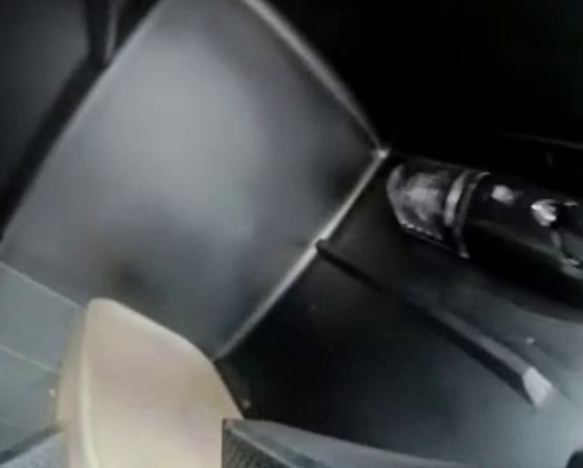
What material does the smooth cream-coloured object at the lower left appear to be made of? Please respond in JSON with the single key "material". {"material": "plastic"}
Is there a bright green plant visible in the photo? No, there is not.
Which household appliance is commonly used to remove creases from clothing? An iron.
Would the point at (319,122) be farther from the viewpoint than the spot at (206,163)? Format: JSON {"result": true}
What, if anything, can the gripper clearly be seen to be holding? Nothing clearly visible.
